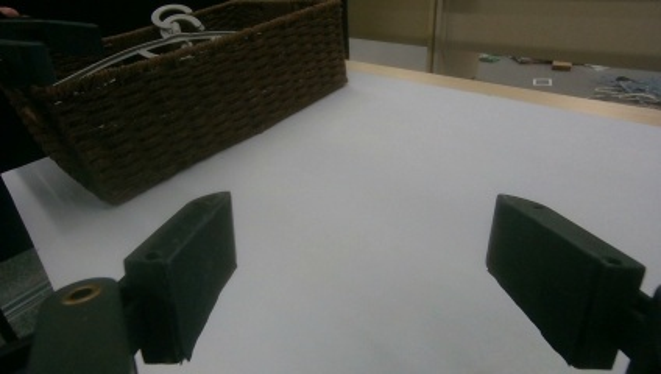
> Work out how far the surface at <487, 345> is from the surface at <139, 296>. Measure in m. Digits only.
0.192
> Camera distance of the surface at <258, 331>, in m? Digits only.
0.217
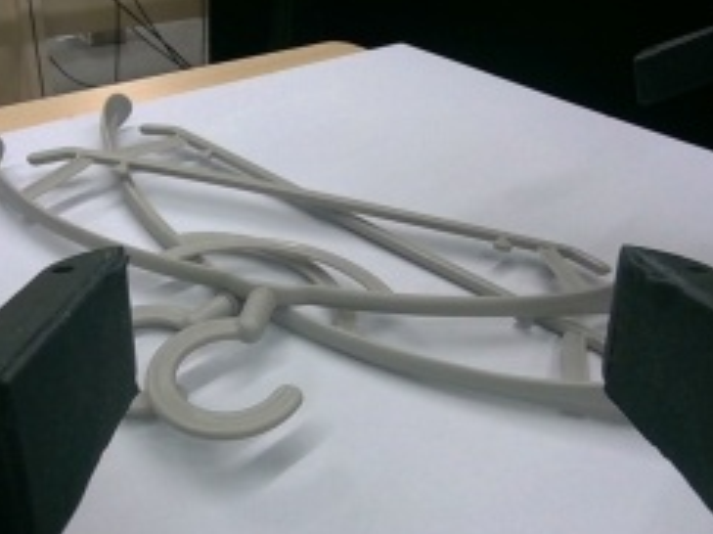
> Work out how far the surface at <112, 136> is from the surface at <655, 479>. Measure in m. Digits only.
0.375
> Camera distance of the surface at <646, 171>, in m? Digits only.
0.505
